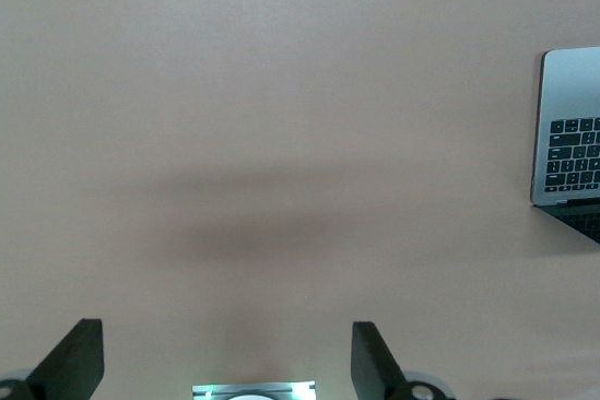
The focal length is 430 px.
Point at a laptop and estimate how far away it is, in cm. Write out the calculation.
Position in the image: (566, 176)
Opposite edges: (566, 49), (566, 224)
Span in the image = 224 - 49 = 175 px
Real span ~ 22.5 cm
Distance = focal length * real span / span in the image = 430 * 22.5 / 175 = 55.3 cm
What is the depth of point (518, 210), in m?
0.594
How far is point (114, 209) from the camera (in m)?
0.597
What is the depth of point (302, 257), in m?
0.612
